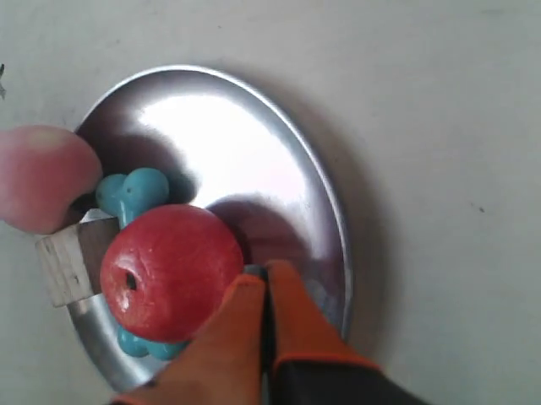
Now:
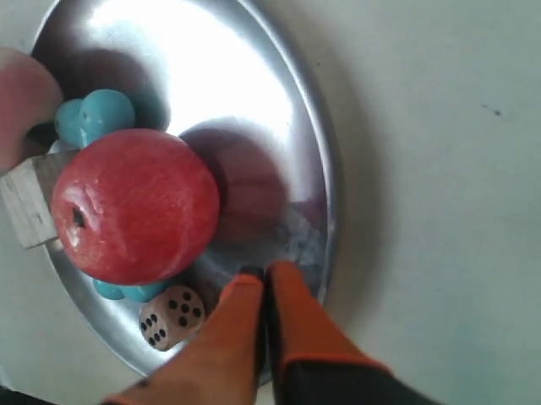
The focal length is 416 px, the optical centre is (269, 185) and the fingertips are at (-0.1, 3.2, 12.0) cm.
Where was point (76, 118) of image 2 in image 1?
[118, 191]
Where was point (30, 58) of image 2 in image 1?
[78, 138]
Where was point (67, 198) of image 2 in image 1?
[120, 264]
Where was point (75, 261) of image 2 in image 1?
[121, 320]
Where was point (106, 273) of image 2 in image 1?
[151, 331]
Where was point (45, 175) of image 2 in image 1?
[85, 240]
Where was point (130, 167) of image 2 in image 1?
[179, 239]
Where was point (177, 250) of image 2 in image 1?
[212, 311]
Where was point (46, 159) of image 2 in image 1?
[88, 226]
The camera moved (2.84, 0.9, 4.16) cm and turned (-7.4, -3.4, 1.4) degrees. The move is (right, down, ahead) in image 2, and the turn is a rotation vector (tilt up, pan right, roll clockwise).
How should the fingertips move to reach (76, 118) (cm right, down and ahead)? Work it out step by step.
In image 1: (118, 191)
Lens distortion: small
With the camera's turn undone = (118, 191) rotated by (7.4, 3.4, -1.4) degrees = (144, 141)
Parallax in x = 144 - 76 = 68 px
Pixels from centre = 144 - 269 = -125 px
Depth = (focal length * move right - pixels from centre * move ahead) / parallax = (416 * 2.84 - (-125) * 4.16) / 68 = (1181.44 - (-520)) / 68 = 1701.44 / 68 = 25.0 cm
Right of the camera = (x - centre x) * depth / focal length = (76 - 269) * 25.0 / 416 = -11.6 cm
Down from the camera = (y - centre y) * depth / focal length = (118 - 185) * 25.0 / 416 = -4.0 cm
Offset = (right, down, depth) - fingertips = (-11.6, -4.0, 25.0) - (-0.1, 3.2, 12.0) = (-11.5, -7.2, 13.0) cm
Between the fingers? no
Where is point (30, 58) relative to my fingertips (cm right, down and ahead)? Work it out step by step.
In image 1: (78, 138)
Lens distortion: small
With the camera's turn undone = (78, 138) rotated by (7.4, 3.4, -1.4) degrees = (102, 89)
Parallax in x = 102 - 30 = 72 px
Pixels from centre = 102 - 269 = -167 px
Depth = (focal length * move right - pixels from centre * move ahead) / parallax = (416 * 2.84 - (-167) * 4.16) / 72 = (1181.44 - (-694.72)) / 72 = 1876.16 / 72 = 26.1 cm
Right of the camera: about -14.8 cm
Down from the camera: about -7.9 cm
Offset = (right, down, depth) - fingertips = (-14.8, -7.9, 26.1) - (-0.1, 3.2, 12.0) = (-14.7, -11.1, 14.1) cm
Between the fingers? no
